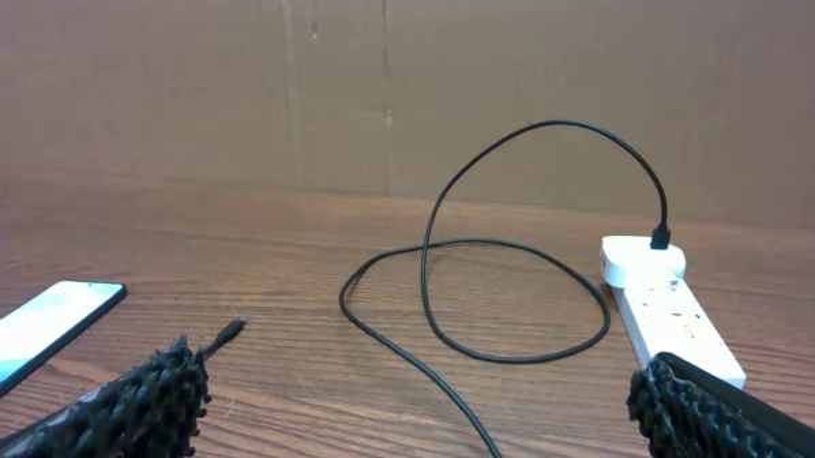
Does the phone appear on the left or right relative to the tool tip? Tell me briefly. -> Pretty sure it's left.
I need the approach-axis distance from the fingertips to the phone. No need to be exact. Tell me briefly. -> Something like 23 centimetres.
